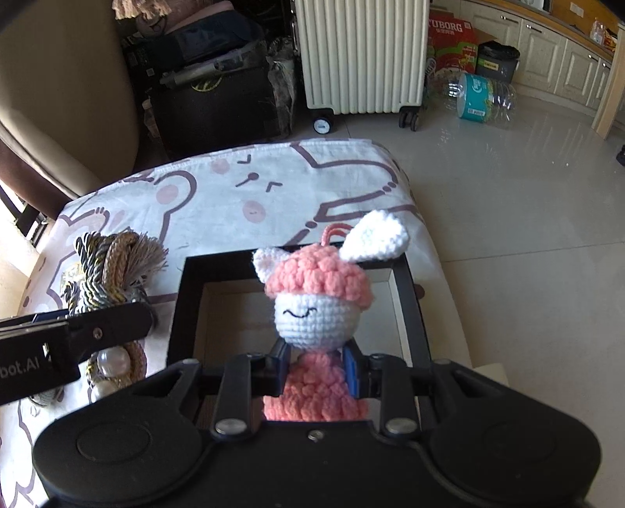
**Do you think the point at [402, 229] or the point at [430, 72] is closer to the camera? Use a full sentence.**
Between the point at [402, 229] and the point at [430, 72], the lens is nearest to the point at [402, 229].

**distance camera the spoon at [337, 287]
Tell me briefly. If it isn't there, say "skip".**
skip

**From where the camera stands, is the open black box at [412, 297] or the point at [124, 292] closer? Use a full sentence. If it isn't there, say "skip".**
Measured from the camera, the closer of the open black box at [412, 297] and the point at [124, 292] is the point at [124, 292].

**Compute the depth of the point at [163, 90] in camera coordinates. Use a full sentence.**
The point at [163, 90] lies at roughly 625 mm from the camera.

